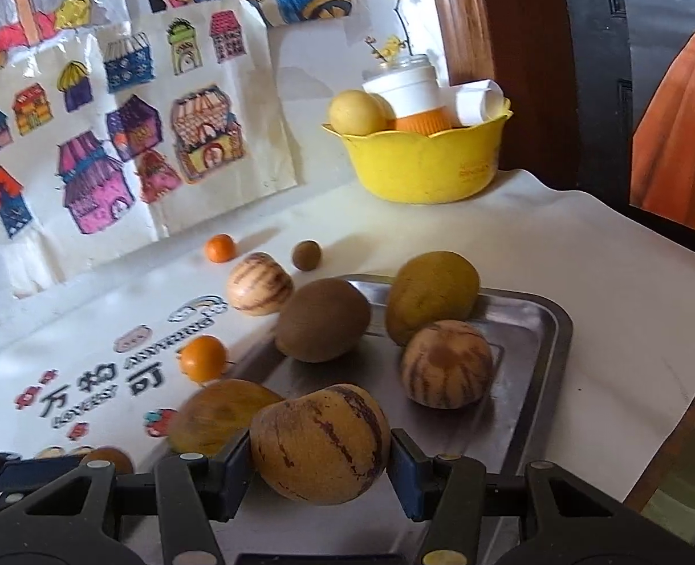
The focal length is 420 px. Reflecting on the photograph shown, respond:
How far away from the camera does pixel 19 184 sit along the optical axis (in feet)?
1.143

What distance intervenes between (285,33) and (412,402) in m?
0.448

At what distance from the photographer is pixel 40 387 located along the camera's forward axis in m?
0.317

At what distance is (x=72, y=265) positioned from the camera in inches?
15.86

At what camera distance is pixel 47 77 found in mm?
321

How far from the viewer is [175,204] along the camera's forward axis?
0.454 m

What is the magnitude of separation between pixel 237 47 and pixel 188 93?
7.9 cm

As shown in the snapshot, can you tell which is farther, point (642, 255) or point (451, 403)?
point (642, 255)

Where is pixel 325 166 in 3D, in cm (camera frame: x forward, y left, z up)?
(55.3, 2.7, 15.5)

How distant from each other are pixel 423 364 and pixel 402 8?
1.638ft

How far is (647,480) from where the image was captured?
164mm

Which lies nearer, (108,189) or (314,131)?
(108,189)

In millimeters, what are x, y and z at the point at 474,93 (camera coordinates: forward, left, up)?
(431, -142, 214)

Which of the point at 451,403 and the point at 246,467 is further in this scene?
the point at 451,403

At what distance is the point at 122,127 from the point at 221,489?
0.426 meters

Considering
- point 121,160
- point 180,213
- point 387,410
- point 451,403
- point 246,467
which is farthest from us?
point 180,213

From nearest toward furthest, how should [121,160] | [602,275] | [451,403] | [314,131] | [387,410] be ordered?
[451,403] → [387,410] → [602,275] → [121,160] → [314,131]

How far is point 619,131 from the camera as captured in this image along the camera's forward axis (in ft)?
1.791

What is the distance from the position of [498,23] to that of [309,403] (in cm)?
53.0

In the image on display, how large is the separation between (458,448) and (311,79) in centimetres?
46.3

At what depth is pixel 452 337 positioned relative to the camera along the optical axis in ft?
0.706

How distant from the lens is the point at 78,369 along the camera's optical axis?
33.1 centimetres

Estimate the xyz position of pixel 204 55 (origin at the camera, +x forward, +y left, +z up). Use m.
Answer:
(0.414, 0.154, 0.262)
